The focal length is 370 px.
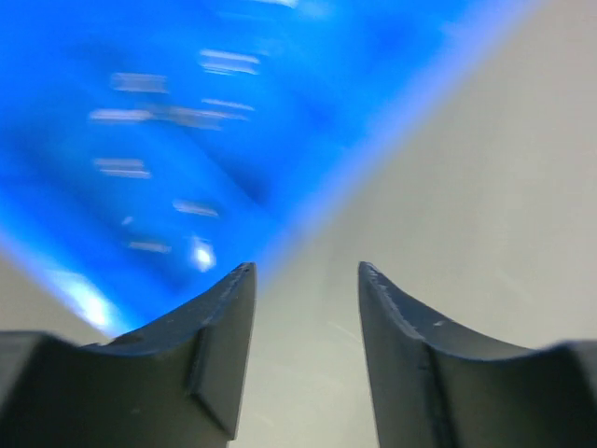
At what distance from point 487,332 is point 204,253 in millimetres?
245

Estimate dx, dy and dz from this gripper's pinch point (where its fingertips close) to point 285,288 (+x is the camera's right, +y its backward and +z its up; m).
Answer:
(-0.014, -0.132, -0.030)

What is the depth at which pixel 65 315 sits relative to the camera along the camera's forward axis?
256 mm

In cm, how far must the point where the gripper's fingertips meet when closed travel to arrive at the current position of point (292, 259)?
13.3

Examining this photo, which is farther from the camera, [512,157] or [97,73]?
[512,157]

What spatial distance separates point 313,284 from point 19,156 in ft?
0.741

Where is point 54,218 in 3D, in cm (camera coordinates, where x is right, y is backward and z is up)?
(-15.0, -21.7, 0.3)

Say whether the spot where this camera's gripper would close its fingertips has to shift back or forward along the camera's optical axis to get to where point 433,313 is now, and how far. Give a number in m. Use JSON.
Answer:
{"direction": "back", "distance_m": 0.056}

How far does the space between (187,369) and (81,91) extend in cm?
25.6

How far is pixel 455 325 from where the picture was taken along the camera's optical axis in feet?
0.279

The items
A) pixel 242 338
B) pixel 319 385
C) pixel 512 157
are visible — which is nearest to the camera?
pixel 242 338

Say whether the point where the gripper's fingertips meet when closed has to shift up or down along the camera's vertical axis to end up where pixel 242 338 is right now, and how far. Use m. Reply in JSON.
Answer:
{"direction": "down", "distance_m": 0.018}

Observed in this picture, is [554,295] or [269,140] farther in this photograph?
[554,295]

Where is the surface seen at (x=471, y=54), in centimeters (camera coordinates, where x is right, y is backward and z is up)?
(14.0, -30.1, 14.2)

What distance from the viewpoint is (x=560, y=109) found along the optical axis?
1.037ft

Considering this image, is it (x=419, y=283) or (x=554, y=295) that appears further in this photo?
(x=554, y=295)

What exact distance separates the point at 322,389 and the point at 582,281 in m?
0.252

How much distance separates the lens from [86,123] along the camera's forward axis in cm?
25.2

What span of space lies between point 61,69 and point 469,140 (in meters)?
0.313

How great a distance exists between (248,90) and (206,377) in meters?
0.232

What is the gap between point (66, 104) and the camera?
0.250 metres

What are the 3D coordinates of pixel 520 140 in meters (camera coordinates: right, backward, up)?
(0.187, -0.311, 0.072)

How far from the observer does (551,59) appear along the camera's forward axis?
1.028 feet

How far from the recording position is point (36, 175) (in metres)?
0.247

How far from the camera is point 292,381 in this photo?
11.17 inches

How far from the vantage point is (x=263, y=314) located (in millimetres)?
279

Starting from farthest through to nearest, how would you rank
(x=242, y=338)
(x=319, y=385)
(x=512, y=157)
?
(x=512, y=157) → (x=319, y=385) → (x=242, y=338)
